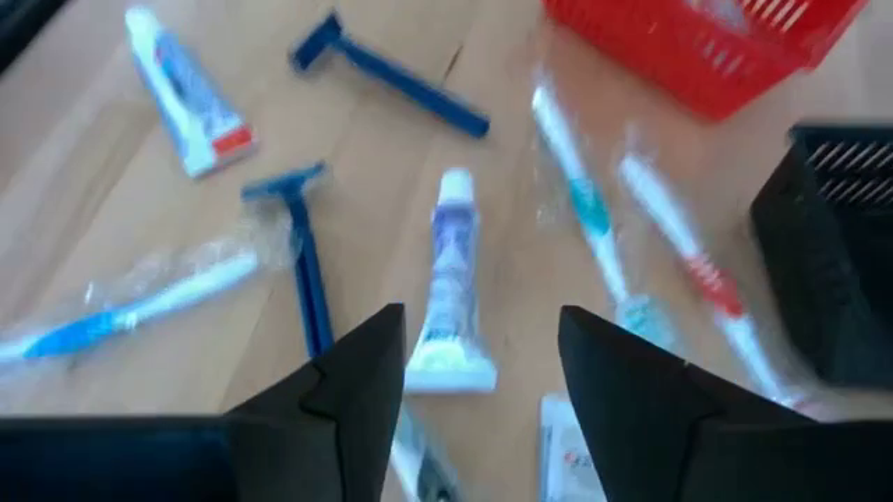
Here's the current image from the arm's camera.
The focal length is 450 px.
Input: What is the distance between the camera and the black basket at [823, 204]?
Output: From the viewpoint of this photo, the black basket at [823, 204] is 17.1 cm away.
Input: Measure the sideways offset of the black basket at [823, 204] from the jaws.
Output: The lateral offset of the black basket at [823, 204] from the gripper fingertips is 13.4 cm right.
Input: In a straight line, how far is the white tube at [451, 367] from the fingertips?
Output: The white tube at [451, 367] sits 6.9 cm from the gripper's fingertips.
